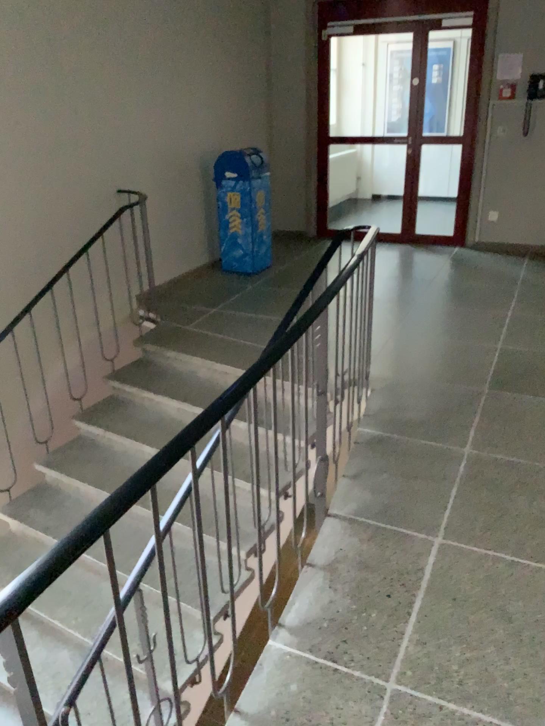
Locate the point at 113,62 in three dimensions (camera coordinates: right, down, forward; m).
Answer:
(-1.14, -2.11, 4.38)

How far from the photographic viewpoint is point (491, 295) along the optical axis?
4.93 m

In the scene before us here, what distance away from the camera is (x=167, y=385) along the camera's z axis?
403cm

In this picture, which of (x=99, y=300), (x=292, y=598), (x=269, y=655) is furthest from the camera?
(x=99, y=300)

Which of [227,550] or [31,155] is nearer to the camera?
[227,550]

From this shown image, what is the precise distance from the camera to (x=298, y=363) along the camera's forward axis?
2717 mm

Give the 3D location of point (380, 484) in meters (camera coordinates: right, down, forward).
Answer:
(0.47, 0.56, 2.62)

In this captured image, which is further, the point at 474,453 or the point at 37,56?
the point at 37,56

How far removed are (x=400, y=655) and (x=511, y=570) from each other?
0.57 m

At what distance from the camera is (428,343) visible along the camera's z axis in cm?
407

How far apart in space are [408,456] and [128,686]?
176 cm

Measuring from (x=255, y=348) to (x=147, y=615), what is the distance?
6.07 feet

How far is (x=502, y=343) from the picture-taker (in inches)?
158

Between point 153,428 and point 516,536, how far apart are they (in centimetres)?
238

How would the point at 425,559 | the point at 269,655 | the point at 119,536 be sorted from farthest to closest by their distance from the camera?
1. the point at 119,536
2. the point at 425,559
3. the point at 269,655

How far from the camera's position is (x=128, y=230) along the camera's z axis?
483 centimetres

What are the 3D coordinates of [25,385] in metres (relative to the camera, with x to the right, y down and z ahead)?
(-1.61, 0.20, 3.99)

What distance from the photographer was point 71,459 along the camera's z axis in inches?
154

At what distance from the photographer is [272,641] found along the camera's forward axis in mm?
1880

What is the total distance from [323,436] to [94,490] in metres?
1.97

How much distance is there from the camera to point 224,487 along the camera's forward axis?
2.16 meters

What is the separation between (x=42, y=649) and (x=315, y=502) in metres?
1.66

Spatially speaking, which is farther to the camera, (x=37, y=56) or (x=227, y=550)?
(x=37, y=56)
